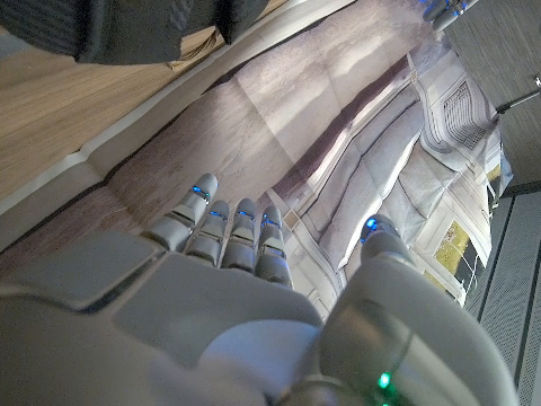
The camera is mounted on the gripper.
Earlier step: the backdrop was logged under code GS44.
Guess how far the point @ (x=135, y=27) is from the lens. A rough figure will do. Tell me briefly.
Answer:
The camera is 16 cm from the point @ (x=135, y=27).
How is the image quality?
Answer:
The image is somewhat soft and grainy, with uneven indoor lighting.
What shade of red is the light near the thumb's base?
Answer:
It's green, not red.
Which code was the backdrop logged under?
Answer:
GS44
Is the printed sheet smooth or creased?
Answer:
Creased, with fold lines.
